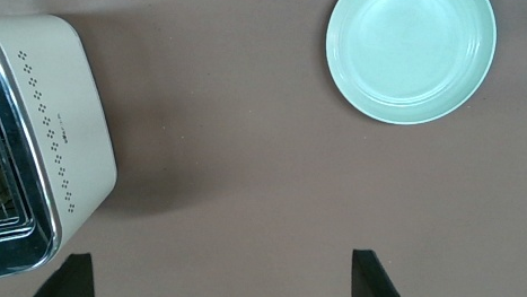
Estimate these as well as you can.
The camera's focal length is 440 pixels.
compared to the toaster, the plate at 411,29 is more to the right in this shot.
Looking at the image, the plate at 411,29 is positioned relative to the toaster in this vertical direction: up.
